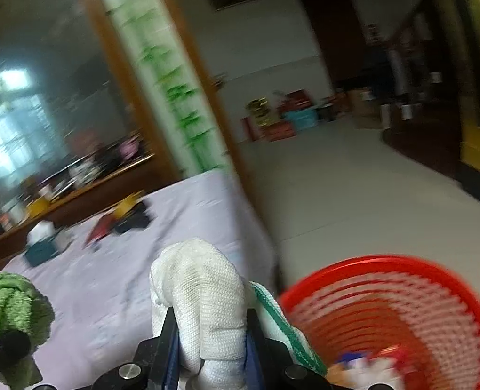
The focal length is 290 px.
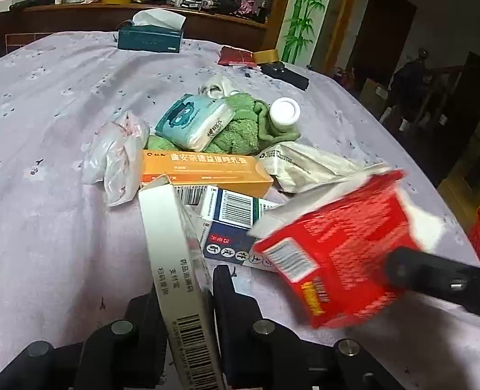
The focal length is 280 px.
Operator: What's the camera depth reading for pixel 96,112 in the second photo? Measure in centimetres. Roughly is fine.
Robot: 28 centimeters
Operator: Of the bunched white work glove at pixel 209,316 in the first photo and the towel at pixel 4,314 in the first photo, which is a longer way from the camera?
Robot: the towel
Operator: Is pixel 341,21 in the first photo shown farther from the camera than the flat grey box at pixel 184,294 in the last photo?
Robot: yes
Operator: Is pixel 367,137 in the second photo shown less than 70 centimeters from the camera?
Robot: yes
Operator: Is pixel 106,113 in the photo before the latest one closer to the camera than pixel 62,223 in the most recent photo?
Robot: no
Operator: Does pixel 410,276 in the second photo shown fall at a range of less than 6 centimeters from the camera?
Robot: no
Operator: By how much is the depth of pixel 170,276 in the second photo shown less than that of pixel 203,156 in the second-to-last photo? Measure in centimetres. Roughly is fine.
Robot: 111 centimeters
